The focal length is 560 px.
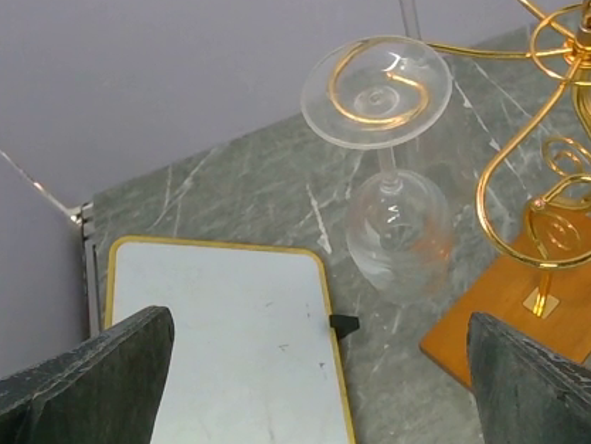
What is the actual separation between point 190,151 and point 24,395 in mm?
680

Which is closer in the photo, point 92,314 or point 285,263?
point 285,263

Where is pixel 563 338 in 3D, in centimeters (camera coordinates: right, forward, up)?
(24.1, 48.1, -10.5)

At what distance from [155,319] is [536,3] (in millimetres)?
734

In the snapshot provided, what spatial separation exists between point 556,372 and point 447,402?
0.43 meters

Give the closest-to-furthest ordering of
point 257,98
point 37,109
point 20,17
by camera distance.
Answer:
point 20,17 → point 37,109 → point 257,98

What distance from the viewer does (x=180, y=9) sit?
1.964ft

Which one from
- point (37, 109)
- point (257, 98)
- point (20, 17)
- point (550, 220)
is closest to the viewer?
point (550, 220)

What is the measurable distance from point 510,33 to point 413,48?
54.5cm

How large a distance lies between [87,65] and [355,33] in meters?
0.31

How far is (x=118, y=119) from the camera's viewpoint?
68.4 centimetres

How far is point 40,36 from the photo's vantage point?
580 millimetres

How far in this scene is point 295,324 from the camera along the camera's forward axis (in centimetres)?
52.8

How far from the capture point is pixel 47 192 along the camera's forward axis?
73.9 cm

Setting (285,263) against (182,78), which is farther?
(182,78)

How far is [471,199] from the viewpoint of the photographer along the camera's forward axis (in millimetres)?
606

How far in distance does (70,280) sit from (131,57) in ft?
0.92

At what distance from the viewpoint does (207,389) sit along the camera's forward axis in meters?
0.46

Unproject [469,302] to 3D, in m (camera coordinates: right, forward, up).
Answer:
(0.167, 0.521, -0.078)

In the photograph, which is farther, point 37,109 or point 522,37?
point 522,37

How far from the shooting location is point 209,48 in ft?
2.11

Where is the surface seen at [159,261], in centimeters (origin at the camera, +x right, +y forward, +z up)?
(-12.6, 52.3, -3.8)

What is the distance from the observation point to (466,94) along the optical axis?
0.69 meters
